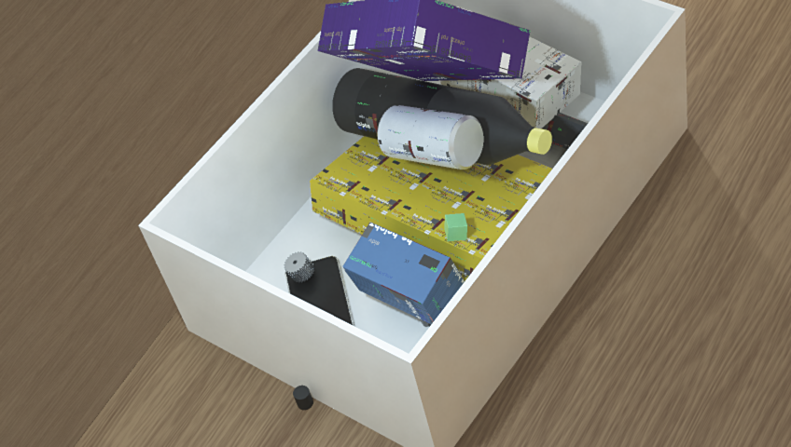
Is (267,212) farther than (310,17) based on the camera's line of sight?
No

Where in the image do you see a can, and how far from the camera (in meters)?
(430, 137), 1.797 meters

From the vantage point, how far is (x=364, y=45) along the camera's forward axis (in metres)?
1.77

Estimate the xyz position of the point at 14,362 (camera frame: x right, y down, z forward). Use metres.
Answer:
(-0.781, 0.286, 3.064)

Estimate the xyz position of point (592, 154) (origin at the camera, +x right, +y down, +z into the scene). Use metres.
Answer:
(0.236, -0.083, 1.784)

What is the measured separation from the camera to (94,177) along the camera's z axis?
132.21 inches

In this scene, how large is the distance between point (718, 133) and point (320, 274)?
22.31 inches

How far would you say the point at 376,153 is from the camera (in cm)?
198.1

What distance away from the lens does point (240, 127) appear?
1855 mm

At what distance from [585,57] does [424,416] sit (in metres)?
0.61

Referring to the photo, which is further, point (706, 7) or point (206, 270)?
point (706, 7)

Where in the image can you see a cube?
[455,227]

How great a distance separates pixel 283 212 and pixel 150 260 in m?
1.23

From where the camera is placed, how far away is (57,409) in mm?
2972

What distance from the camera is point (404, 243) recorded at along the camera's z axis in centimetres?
182.4

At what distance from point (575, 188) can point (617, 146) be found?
0.318 ft

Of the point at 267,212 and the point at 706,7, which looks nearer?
the point at 267,212

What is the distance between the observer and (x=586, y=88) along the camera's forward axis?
6.815 feet

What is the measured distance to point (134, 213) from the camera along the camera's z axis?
326.9 cm
